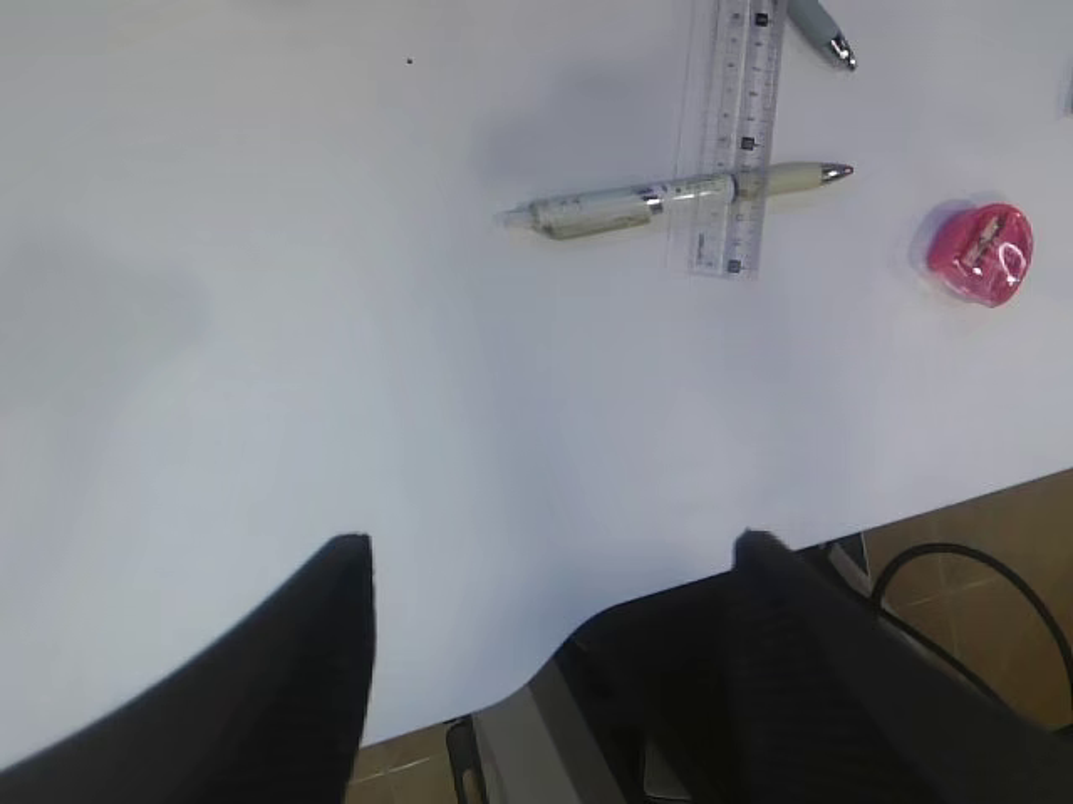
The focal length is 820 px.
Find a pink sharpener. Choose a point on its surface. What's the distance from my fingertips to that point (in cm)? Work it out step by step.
Where the fingertips would meet: pixel (553, 592), depth: about 12.0 cm
Pink sharpener: pixel (981, 252), depth: about 35.2 cm
Forward = object depth - fingertip depth = 35.2 - 12.0 = 23.2 cm
Right of the fingertips: about 18.5 cm
Down from the fingertips: about -8.4 cm
Distance = sqrt(forward^2 + right^2 + down^2) = sqrt(23.2^2 + 18.5^2 + (-8.4)^2) = 30.8 cm
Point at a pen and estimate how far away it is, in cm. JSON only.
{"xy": [671, 196], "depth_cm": 33.7}
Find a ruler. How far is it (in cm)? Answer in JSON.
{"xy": [738, 134], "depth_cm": 34.4}
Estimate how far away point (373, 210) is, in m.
0.321
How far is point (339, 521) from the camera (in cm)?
32.3
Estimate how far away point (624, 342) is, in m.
0.340
